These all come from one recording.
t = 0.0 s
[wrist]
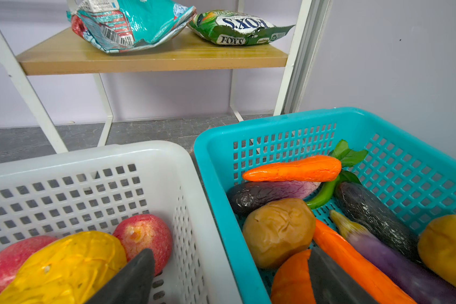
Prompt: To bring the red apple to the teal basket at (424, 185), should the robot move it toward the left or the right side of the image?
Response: right

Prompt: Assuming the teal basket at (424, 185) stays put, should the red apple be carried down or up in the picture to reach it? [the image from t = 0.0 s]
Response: up

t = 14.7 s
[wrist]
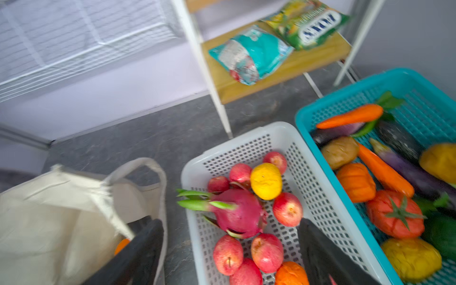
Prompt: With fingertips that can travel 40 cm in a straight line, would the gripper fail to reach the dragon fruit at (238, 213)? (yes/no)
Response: no

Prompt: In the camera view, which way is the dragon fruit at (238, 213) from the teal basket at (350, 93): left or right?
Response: left

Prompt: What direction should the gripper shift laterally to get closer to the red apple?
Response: right

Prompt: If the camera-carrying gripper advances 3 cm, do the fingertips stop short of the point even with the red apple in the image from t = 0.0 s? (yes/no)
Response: yes

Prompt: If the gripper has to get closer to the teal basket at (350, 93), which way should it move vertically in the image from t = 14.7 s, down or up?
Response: up

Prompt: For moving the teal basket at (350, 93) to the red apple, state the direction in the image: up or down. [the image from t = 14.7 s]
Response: down

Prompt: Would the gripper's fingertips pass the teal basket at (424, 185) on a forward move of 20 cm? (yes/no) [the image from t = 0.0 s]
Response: yes

